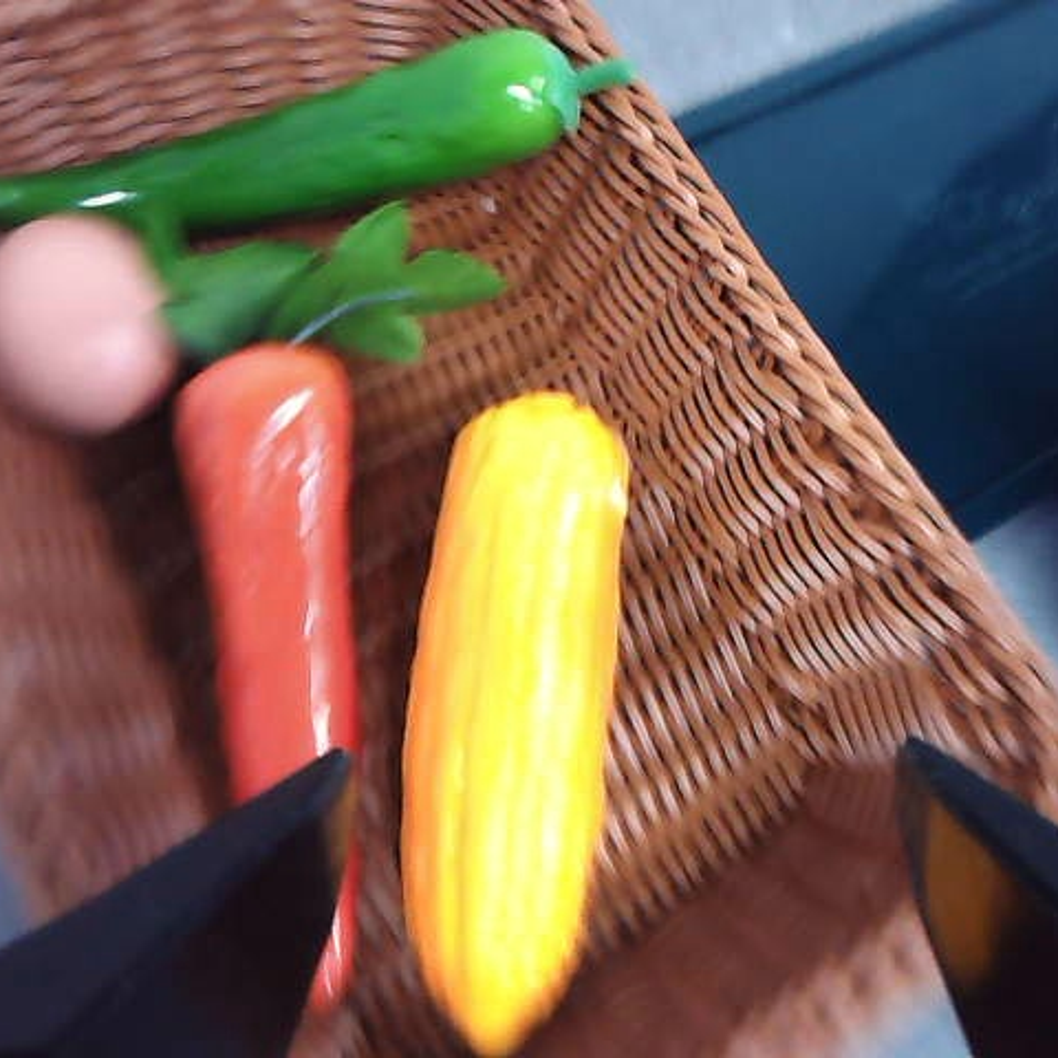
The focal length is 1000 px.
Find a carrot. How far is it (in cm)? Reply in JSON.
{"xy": [272, 563], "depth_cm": 22.4}
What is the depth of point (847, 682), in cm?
25.2
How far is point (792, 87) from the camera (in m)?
0.341
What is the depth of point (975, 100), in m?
0.352
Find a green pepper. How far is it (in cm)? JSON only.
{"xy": [307, 144], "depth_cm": 25.7}
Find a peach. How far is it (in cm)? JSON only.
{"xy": [69, 320], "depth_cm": 23.2}
